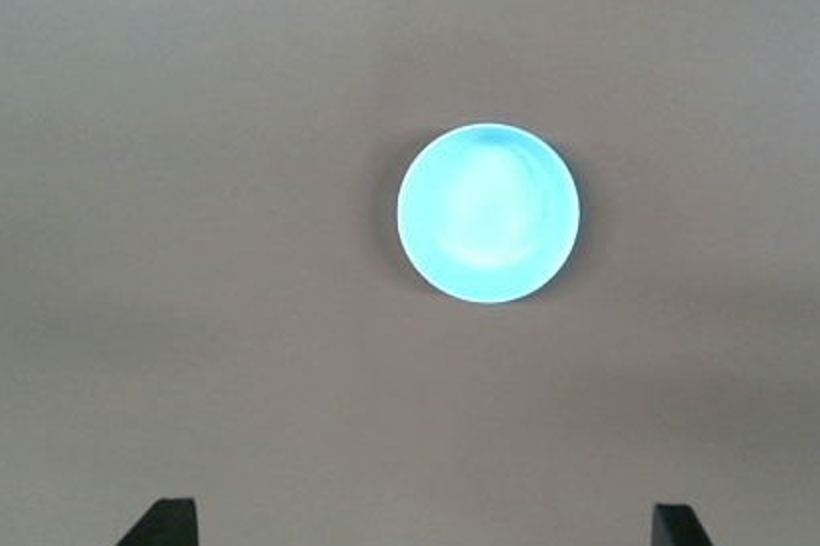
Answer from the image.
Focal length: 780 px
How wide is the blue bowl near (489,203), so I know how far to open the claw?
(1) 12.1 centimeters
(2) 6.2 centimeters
1
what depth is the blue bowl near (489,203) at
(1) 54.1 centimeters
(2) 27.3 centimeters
1
